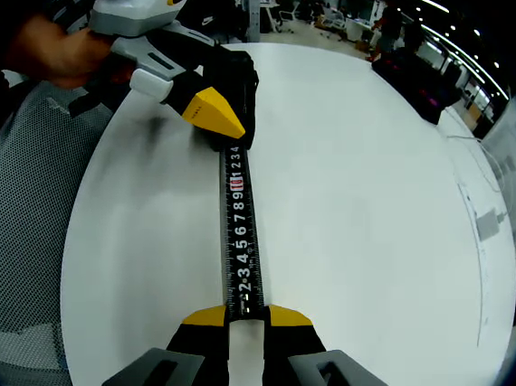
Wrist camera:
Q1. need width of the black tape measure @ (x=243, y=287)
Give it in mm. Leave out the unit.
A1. 20

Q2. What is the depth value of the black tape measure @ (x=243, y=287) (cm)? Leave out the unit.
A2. 11

